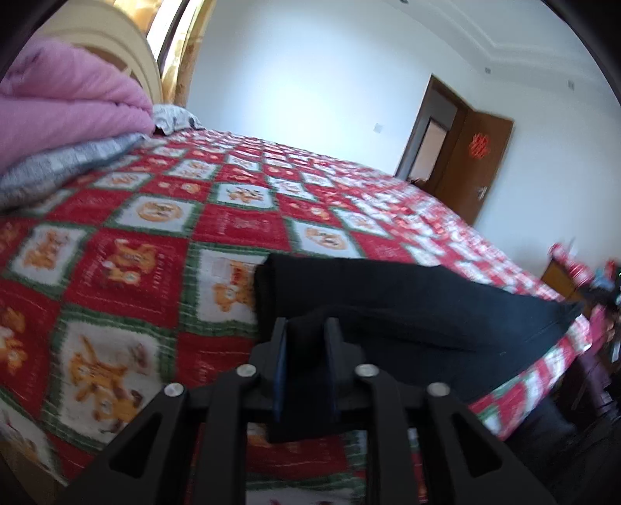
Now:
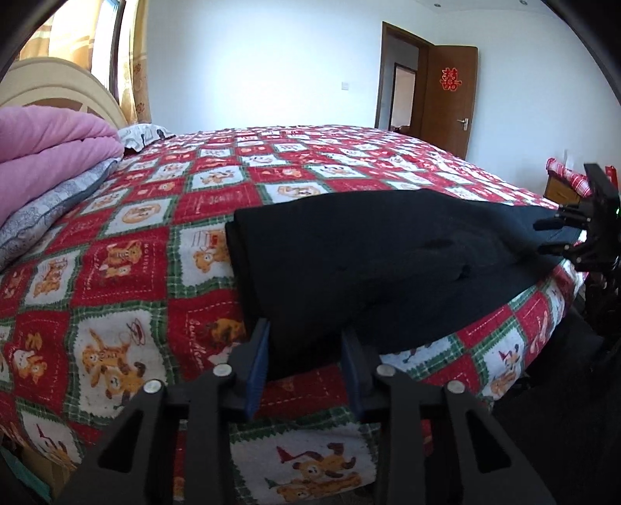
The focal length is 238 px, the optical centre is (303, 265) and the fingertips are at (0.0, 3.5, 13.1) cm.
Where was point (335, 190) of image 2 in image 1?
[361, 247]
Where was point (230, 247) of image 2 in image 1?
[258, 291]
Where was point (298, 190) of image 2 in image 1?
[325, 237]
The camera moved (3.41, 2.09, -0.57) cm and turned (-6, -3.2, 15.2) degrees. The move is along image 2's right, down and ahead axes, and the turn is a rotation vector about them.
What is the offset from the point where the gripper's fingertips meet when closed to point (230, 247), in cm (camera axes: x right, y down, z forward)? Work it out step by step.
In image 1: (258, 291)
Lens distortion: small
With the camera's turn undone = (258, 291) rotated by (6, 3.2, -15.2) degrees = (277, 275)
Shift in x = 277 − 230 = 47 px
Pixels from centre = 277 − 303 = -26 px
Depth = (focal length × move right − pixels from centre × move ahead) / shift = (238 × 3.41 − (-26) × (-0.57)) / 47 = (811.58 − 14.82) / 47 = 796.76 / 47 = 17.0 cm
Right of the camera ≈ -5.4 cm
Down from the camera ≈ -1.3 cm
Offset = (right, down, depth) − fingertips = (-5.4, -1.3, 17.0) − (0.0, 3.5, 13.1) = (-5.4, -4.8, 3.9) cm
Is that point where the fingertips would close? no
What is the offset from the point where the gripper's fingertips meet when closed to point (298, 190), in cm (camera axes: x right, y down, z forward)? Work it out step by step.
In image 1: (325, 237)
Lens distortion: small
With the camera's turn undone = (325, 237) rotated by (6, 3.2, -15.2) degrees = (327, 205)
Shift in x = 327 − 298 = 29 px
Pixels from centre = 327 − 303 = 24 px
Depth = (focal length × move right − pixels from centre × move ahead) / shift = (238 × 3.41 − 24 × (-0.57)) / 29 = (811.58 − (-13.68)) / 29 = 825.26 / 29 = 28.5 cm
Right of the camera ≈ -0.6 cm
Down from the camera ≈ -9.2 cm
Offset = (right, down, depth) − fingertips = (-0.6, -9.2, 28.5) − (0.0, 3.5, 13.1) = (-0.6, -12.7, 15.4) cm
Is that point where the fingertips would close? no
